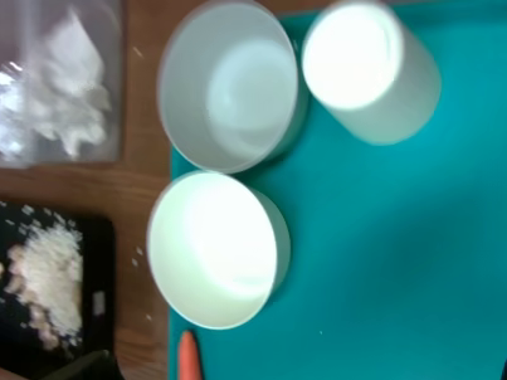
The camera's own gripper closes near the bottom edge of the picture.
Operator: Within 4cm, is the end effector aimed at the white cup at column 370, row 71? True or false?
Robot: false
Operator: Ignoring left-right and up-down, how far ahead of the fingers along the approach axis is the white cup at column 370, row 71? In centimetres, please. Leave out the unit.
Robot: 15.3
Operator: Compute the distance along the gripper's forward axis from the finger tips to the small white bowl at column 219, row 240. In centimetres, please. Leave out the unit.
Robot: 23.9
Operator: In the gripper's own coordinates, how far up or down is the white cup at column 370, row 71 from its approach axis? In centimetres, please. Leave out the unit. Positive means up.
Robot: 5.6
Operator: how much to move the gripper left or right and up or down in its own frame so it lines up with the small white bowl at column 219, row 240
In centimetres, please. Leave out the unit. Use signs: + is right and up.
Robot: [-7.8, -8.6]
